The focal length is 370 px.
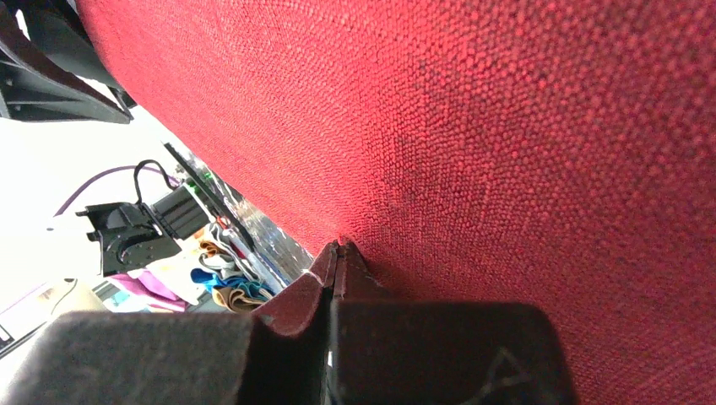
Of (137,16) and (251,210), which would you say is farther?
(251,210)

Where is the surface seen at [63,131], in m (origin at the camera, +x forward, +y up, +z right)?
(0.588, 0.122, -0.479)

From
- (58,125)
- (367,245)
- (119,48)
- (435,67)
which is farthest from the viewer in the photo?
(58,125)

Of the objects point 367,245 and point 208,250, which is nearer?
point 367,245

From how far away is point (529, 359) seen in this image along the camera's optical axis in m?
0.03

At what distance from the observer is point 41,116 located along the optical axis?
0.28 meters

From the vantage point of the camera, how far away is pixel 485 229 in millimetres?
81

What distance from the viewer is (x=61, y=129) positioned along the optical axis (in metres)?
0.58

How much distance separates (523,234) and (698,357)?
3.3 centimetres

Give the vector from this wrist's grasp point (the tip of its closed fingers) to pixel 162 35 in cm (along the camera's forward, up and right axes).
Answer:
(1.3, 9.5, -8.0)

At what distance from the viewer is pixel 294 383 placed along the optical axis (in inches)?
2.14

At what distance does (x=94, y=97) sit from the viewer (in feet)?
0.93

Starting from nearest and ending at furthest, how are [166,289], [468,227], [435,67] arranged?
[435,67] < [468,227] < [166,289]

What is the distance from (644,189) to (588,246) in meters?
0.02

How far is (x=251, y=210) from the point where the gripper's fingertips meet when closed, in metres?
0.19

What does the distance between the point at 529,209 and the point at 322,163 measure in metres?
0.07

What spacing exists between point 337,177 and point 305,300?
0.05 metres

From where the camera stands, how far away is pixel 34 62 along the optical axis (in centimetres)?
24.4

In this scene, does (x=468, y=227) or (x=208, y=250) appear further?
(x=208, y=250)

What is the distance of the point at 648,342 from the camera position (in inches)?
2.58

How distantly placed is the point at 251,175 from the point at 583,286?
0.17 metres

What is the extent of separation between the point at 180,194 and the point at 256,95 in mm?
398

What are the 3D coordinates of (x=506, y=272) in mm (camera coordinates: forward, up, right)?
(84, -15, 34)

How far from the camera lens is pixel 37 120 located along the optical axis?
28.2 centimetres

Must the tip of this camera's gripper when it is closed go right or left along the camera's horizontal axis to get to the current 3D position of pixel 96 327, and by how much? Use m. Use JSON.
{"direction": "left", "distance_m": 0.016}

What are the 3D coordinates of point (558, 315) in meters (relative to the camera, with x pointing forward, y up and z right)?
(0.079, -0.024, 0.044)

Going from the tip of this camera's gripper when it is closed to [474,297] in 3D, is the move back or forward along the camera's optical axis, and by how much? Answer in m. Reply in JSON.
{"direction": "back", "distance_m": 0.049}
